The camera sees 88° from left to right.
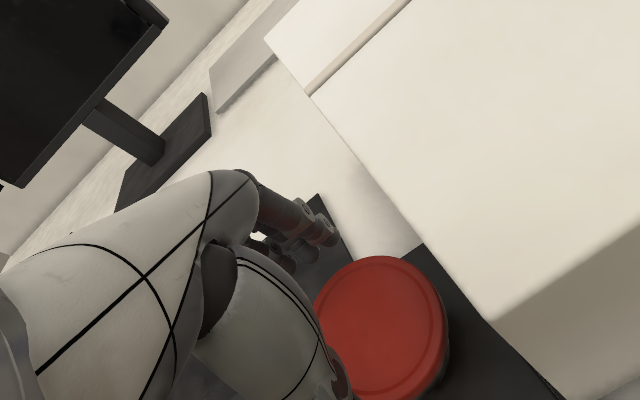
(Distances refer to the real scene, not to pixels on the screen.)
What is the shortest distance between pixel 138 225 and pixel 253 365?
0.145 ft

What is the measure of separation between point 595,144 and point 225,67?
97.5 cm

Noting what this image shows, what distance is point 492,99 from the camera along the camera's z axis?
9.8 centimetres

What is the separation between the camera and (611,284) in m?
0.078

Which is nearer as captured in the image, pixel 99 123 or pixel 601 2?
pixel 601 2

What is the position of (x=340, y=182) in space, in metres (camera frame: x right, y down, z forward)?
(0.024, -0.021, 0.389)

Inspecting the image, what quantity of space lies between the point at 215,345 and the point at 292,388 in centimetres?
2.5

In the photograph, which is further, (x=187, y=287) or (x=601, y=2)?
(x=601, y=2)

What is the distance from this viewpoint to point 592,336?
0.099 m

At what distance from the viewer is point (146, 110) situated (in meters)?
1.408

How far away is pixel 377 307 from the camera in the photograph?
7.24 inches

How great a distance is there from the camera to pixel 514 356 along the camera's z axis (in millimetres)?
179

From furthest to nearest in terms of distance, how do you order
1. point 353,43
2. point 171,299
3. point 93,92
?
point 93,92 → point 353,43 → point 171,299

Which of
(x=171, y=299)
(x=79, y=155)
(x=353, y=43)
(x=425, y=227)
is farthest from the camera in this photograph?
(x=79, y=155)

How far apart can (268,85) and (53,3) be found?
0.407 m

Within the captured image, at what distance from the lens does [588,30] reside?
0.296 feet

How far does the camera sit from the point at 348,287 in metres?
0.202

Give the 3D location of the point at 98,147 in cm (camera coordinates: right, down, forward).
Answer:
(-96.0, -22.8, 143.7)

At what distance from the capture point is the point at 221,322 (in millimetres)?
80

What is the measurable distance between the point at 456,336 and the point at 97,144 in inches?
64.68

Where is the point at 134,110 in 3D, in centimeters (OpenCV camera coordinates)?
(-78.0, -37.6, 139.4)

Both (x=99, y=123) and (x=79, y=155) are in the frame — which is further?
(x=79, y=155)

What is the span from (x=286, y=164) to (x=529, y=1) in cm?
39.3
